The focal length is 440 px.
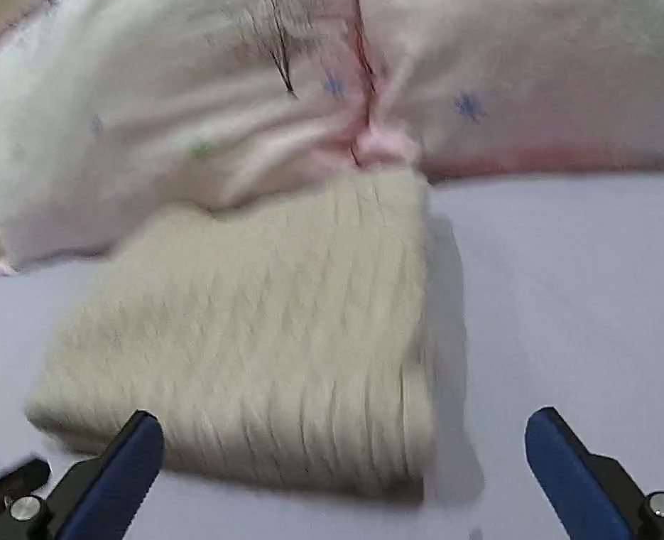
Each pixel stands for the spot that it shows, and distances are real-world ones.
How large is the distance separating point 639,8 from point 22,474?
50.4 cm

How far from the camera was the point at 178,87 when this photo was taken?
0.338 meters

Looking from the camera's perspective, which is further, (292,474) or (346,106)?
(346,106)

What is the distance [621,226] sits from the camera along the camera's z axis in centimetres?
25.0

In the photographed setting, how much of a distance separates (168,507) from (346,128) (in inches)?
12.53

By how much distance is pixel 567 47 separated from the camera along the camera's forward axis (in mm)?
259

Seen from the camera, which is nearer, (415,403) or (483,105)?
(415,403)

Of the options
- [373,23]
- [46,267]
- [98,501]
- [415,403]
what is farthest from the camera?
[46,267]

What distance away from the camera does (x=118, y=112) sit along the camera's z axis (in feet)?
1.138

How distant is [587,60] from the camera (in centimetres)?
26.0

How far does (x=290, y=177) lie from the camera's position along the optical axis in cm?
35.9

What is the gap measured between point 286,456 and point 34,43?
1.661 ft

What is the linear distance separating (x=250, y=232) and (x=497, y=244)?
0.158 m

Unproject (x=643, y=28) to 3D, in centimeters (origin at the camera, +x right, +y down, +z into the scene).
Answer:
(23.8, -19.4, 23.1)

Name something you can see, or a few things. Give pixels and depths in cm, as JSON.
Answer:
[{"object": "sweater", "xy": [261, 340], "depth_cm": 18.1}]

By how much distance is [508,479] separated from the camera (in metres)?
0.146

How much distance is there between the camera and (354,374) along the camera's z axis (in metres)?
0.151

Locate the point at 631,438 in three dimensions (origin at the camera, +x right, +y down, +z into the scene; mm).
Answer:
(127, 69, 140)
